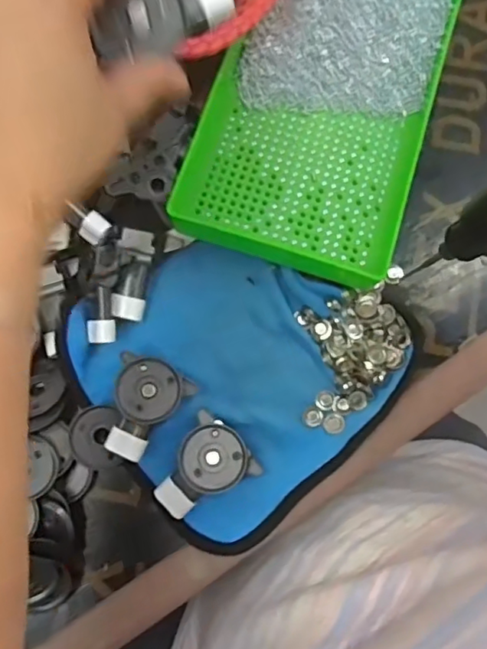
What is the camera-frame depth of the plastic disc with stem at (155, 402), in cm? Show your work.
Edge pixels: (169, 364), (104, 447)
Real span across the line of sight ≈ 6.9 cm
Span in the image = sqrt((169 - 104)^2 + (447 - 364)^2) = 105 px
Focal length ≈ 590 px
Depth = focal length * real span / span in the image = 590 * 6.9 / 105 = 38.8 cm
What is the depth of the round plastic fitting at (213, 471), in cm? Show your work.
Edge pixels: (153, 496), (242, 439)
Real span across the line of sight ≈ 6.9 cm
Span in the image = sqrt((242 - 153)^2 + (496 - 439)^2) = 106 px
Depth = focal length * real span / span in the image = 590 * 6.9 / 106 = 38.4 cm
